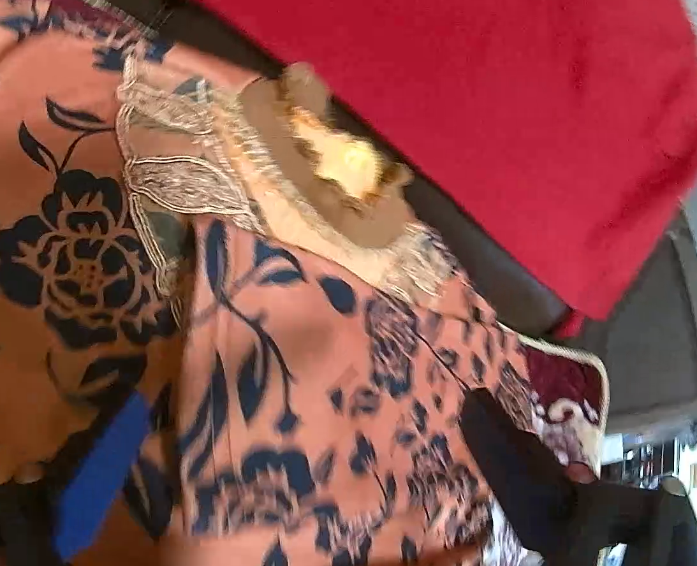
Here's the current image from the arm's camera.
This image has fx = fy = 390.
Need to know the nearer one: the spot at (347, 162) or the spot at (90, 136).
the spot at (90, 136)
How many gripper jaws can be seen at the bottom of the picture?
Two
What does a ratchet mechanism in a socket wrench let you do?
It lets you keep turning a fastener in one direction without taking the wrench off to reposition it.
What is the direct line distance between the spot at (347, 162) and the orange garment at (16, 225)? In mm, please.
about 189 mm
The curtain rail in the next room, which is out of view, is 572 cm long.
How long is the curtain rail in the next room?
The curtain rail in the next room is 572 cm long.
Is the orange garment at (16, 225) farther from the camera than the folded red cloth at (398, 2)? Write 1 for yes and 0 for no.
0
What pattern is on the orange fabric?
Dark flowers and leaves
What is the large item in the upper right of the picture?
A red cloth
